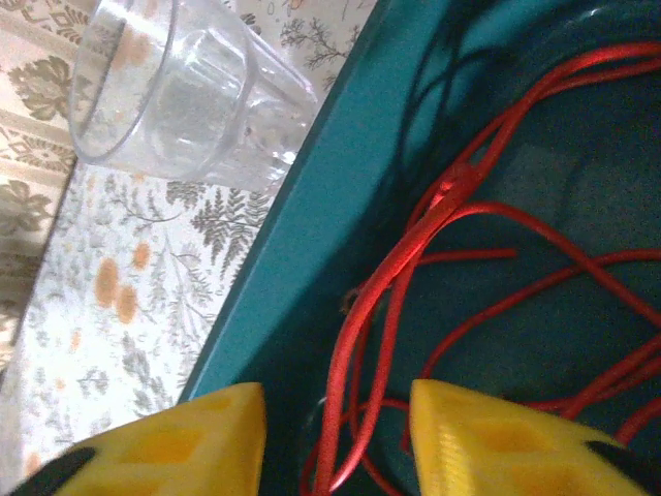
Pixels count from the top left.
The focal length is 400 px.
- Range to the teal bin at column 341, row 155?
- 12.2 cm
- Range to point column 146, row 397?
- 26.7 cm
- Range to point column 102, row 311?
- 32.2 cm
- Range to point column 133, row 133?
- 13.7 cm
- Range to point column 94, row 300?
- 33.4 cm
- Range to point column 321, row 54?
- 21.1 cm
